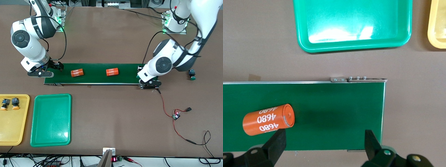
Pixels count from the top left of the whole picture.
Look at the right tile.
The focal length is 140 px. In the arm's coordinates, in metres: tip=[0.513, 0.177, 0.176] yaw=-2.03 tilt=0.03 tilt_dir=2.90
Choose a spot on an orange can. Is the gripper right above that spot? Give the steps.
Orange can: at (268, 119)
Where the gripper would land: (329, 105)
Offset right in the image: about -0.111 m
Offset up in the image: about -0.018 m
Image right, in the arm's axes = (cos(yaw), sin(yaw)) = (cos(-2.03), sin(-2.03)) = (-0.443, -0.896)
Image up, in the arm's axes = (-sin(yaw), cos(yaw)) = (0.896, -0.443)
Move = offset right * image right + offset up * image up = -0.111 * (-0.443, -0.896) + (-0.018) * (0.896, -0.443) = (0.033, 0.107) m
Goal = tip + move = (0.513, 0.177) + (0.033, 0.107) = (0.546, 0.284) m
Distance to move = sqrt(0.033^2 + 0.107^2) = 0.112 m
Lined up (within 0.02 m)? 0.112 >= 0.02, so no
